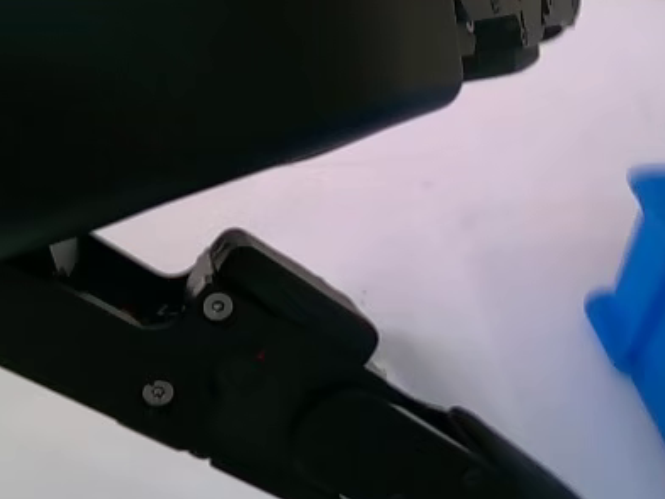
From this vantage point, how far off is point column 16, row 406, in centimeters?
~23.1 cm

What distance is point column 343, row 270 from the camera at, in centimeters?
~26.9 cm

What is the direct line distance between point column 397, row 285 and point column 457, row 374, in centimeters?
~4.5 cm

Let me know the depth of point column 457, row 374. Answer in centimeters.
~23.8 cm

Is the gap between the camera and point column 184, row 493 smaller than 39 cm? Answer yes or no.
yes

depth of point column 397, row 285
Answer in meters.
~0.265 m

